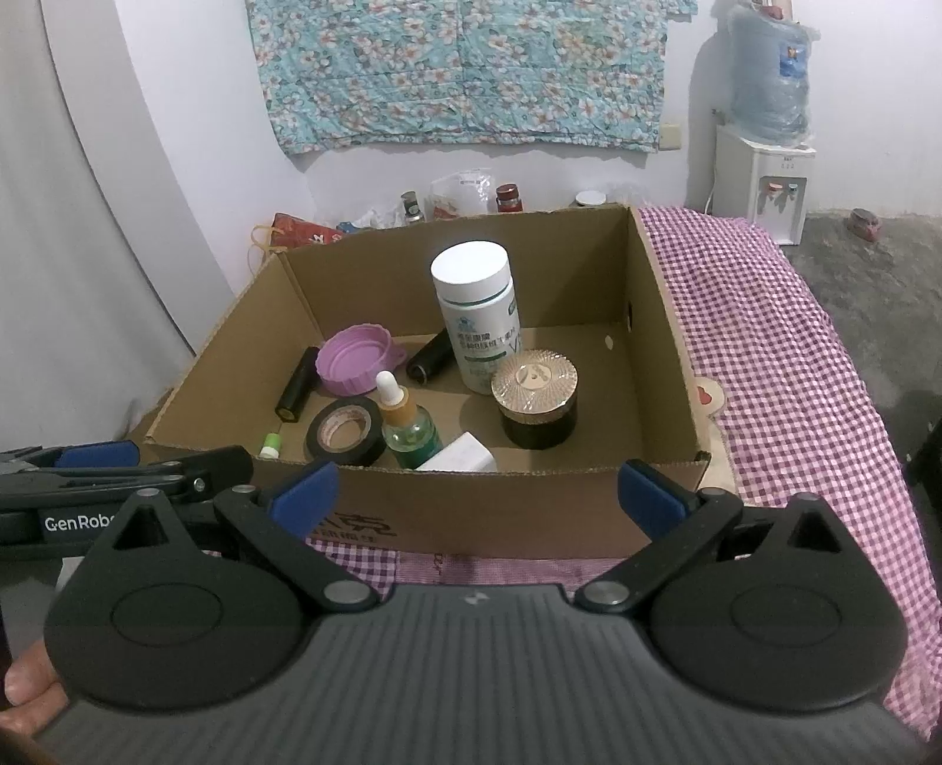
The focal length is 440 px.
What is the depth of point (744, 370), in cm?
30.3
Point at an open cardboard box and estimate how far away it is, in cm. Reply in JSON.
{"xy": [665, 352], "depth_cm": 22.0}
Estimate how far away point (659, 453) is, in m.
0.234
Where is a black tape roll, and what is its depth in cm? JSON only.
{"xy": [348, 432], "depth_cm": 34.4}
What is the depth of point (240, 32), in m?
0.874
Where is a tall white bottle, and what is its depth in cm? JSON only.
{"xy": [477, 311], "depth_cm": 29.2}
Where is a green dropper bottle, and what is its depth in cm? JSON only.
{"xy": [407, 426], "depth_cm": 26.0}
